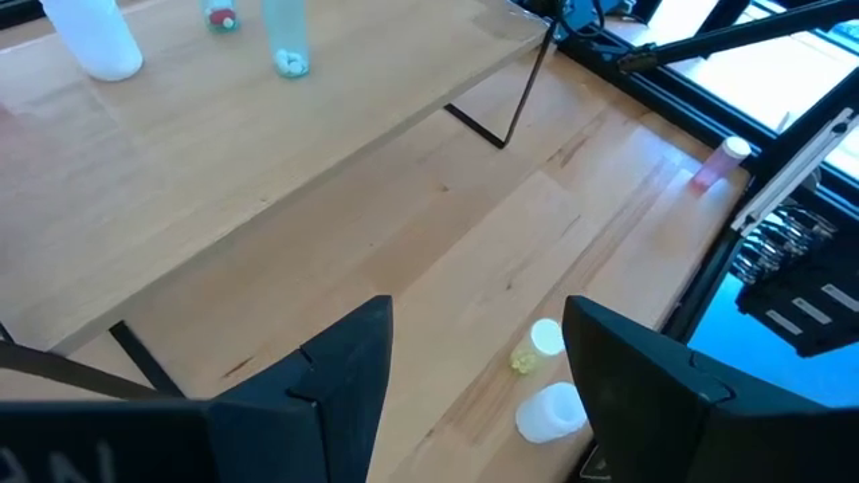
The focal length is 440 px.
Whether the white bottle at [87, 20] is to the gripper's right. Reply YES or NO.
NO.

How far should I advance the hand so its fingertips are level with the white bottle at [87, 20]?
Around 16 cm forward.

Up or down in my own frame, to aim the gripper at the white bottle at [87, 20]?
Go up.

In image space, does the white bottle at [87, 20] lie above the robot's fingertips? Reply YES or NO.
YES.

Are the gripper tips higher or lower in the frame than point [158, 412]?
The gripper tips are higher in the frame.

